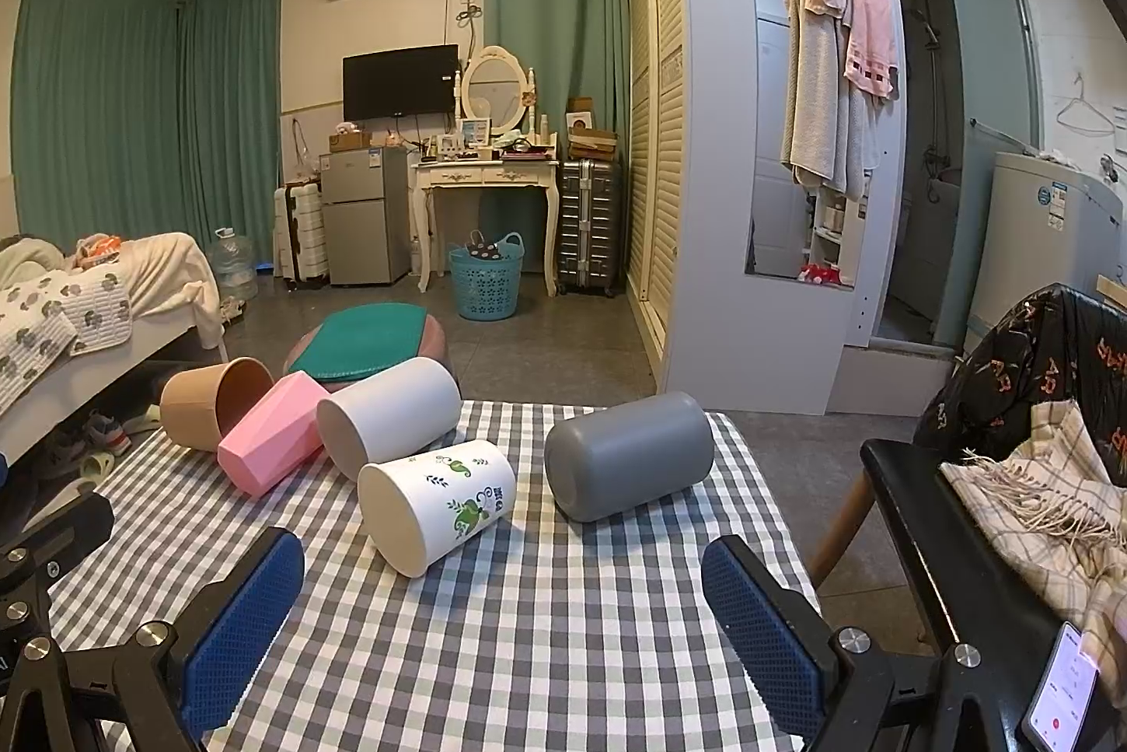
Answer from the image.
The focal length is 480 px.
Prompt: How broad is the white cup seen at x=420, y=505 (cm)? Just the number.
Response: 5.8

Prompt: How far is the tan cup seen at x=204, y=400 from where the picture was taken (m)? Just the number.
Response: 0.332

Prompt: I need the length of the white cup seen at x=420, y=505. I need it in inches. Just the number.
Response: 3.8

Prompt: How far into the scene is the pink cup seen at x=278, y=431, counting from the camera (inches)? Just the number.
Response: 13.1

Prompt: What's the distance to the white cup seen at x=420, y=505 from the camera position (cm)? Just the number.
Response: 24.4

